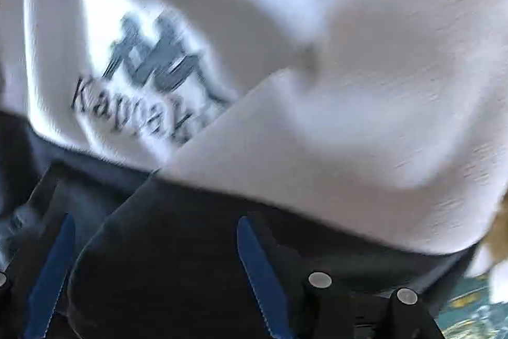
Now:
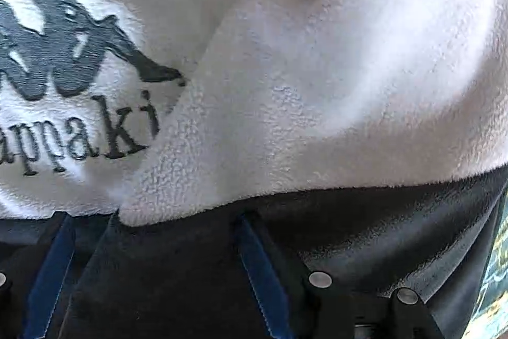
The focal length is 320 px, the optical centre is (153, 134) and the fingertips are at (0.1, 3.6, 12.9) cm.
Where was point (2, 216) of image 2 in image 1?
[87, 151]
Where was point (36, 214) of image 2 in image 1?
[111, 158]
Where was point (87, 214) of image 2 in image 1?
[141, 170]
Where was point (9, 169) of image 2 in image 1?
[104, 122]
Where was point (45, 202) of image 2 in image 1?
[120, 152]
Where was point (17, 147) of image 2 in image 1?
[115, 110]
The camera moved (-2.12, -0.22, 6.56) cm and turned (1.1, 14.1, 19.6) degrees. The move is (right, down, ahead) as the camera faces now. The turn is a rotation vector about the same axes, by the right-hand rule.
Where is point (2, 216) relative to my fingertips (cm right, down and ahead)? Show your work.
Same point in image 1: (87, 151)
Lens distortion: too large to triangulate
Estimated depth ≈ 14.1 cm
Right of the camera ≈ -7.4 cm
Down from the camera ≈ 4.0 cm
Offset = (right, down, depth) − fingertips = (-7.4, 4.0, 14.1) − (0.1, 3.6, 12.9) = (-7.5, 0.4, 1.2) cm
Would the fingertips close on that exact spot? no
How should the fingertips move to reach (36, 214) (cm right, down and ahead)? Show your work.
Same point in image 1: (111, 158)
Lens distortion: too large to triangulate
Estimated depth ≈ 13.7 cm
Right of the camera ≈ -5.4 cm
Down from the camera ≈ 3.7 cm
Offset = (right, down, depth) − fingertips = (-5.4, 3.7, 13.7) − (0.1, 3.6, 12.9) = (-5.5, 0.1, 0.8) cm
Would the fingertips close on that exact spot? no
